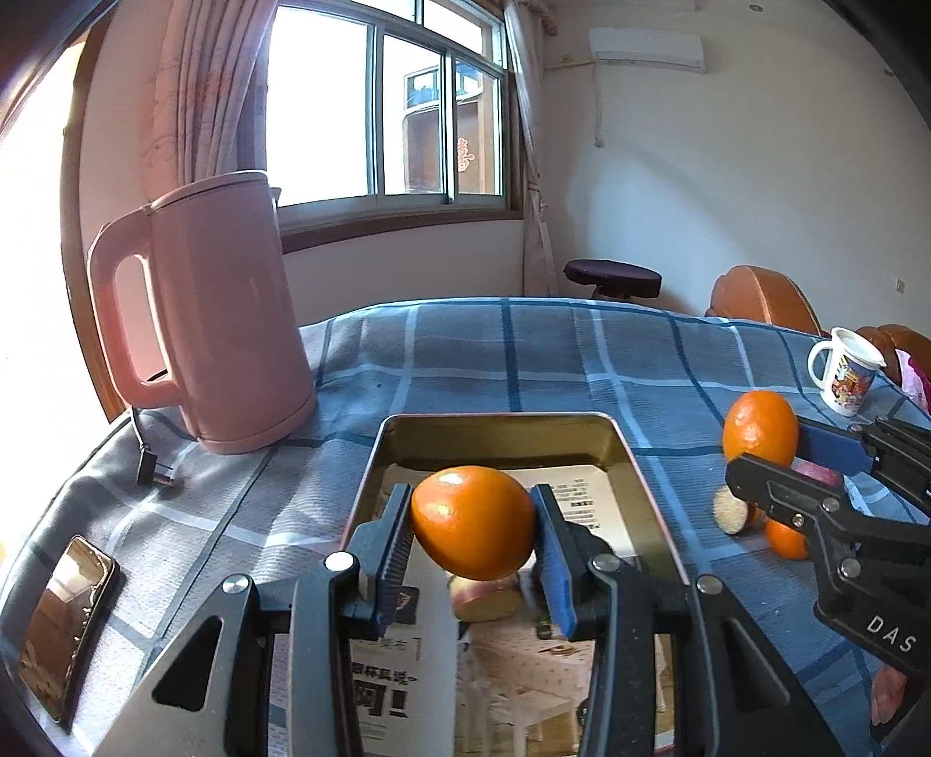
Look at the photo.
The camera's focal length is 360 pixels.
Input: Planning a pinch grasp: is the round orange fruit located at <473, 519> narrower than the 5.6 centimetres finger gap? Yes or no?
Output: Yes
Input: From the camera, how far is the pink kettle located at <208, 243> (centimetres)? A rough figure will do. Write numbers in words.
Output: Nineteen centimetres
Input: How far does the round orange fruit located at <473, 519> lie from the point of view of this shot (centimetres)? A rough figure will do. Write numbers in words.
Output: Nine centimetres
